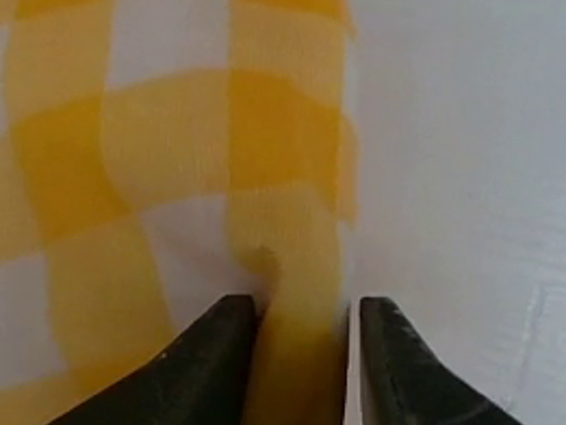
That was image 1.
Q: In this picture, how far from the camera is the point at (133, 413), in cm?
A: 9.1
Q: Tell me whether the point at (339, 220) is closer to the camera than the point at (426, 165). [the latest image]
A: Yes
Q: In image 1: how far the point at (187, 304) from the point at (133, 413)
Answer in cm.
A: 8.8
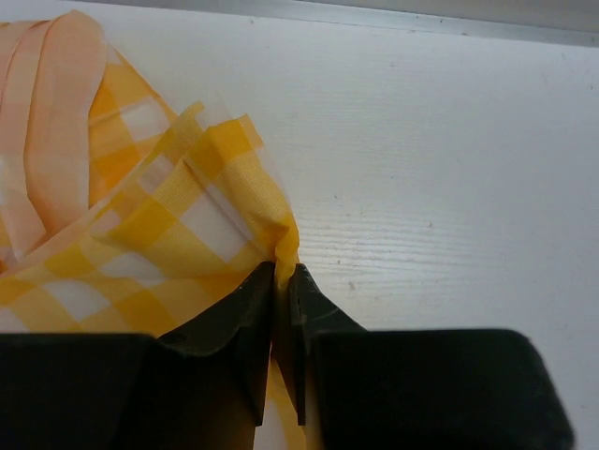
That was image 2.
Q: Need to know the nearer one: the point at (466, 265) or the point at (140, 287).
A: point at (140, 287)
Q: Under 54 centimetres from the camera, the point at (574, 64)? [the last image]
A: Yes
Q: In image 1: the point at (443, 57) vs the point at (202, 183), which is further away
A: point at (443, 57)
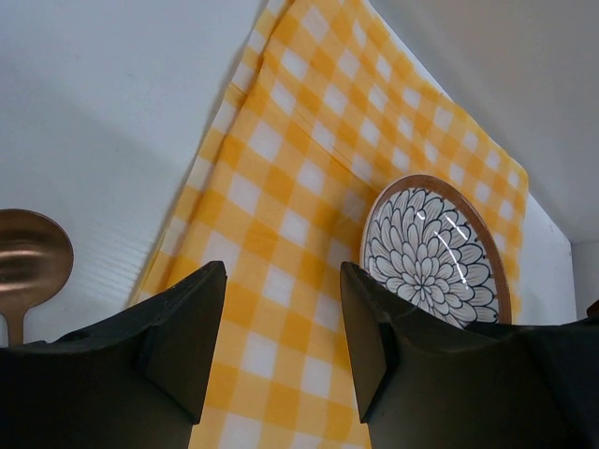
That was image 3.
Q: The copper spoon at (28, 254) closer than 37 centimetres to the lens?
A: Yes
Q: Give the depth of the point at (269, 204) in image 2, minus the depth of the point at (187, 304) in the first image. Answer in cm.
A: -2.4
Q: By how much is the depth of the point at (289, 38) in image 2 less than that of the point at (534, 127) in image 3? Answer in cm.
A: 29.1
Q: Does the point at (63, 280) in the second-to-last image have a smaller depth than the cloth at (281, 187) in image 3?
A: Yes
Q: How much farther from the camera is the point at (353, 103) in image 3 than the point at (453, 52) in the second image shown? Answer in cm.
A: 6.7
